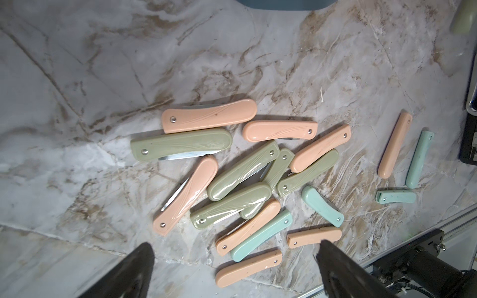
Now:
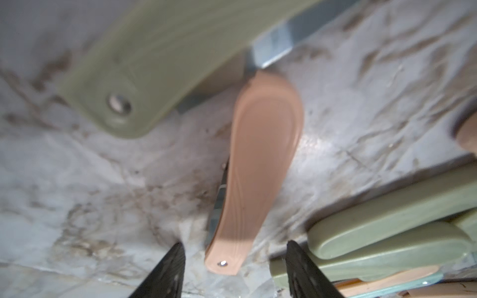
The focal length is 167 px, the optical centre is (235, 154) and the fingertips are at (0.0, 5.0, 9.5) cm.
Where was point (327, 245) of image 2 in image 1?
[213, 190]
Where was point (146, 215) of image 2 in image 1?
[123, 184]
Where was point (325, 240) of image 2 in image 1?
[211, 187]
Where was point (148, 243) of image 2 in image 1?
[122, 205]
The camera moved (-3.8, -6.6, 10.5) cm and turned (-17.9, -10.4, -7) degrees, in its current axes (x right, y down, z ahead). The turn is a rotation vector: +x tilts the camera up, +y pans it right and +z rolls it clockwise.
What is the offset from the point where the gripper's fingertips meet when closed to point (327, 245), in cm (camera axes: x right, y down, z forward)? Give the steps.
Match in image 1: (213, 190)
Lens distortion: small
Corrected for the turn = (213, 190) rotated by (17.9, 10.4, 7) degrees = (243, 136)
Disparity in y = 136 - 245 = -109 px
Pixels from centre = 136 - 154 = -18 px
Depth = (focal length * move down - pixels from centre * move ahead) / disparity = (167 * (-6.6) - (-18) * 10.5) / (-109) = (-1102.2 - (-189)) / (-109) = -913.2 / (-109) = 8.4 cm
Right of the camera ~ 4.6 cm
Down from the camera ~ 4.2 cm
From the fingertips = (right, down, depth) - fingertips = (4.6, 4.2, 8.4) - (0.0, 5.0, 9.5) = (4.6, -0.8, -1.1) cm
Between the fingers? maybe
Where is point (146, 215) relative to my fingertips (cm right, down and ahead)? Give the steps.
Match in image 1: (123, 184)
Lens distortion: small
Corrected for the turn = (123, 184) rotated by (17.9, 10.4, 7) degrees = (163, 120)
Disparity in y = 120 - 215 = -95 px
Pixels from centre = 120 - 154 = -34 px
Depth = (focal length * move down - pixels from centre * move ahead) / disparity = (167 * (-6.6) - (-34) * 10.5) / (-95) = (-1102.2 - (-357)) / (-95) = -745.2 / (-95) = 7.8 cm
Right of the camera ~ -4.2 cm
Down from the camera ~ 2.7 cm
From the fingertips = (right, down, depth) - fingertips = (-4.2, 2.7, 7.8) - (0.0, 5.0, 9.5) = (-4.2, -2.3, -1.7) cm
Between the fingers? no
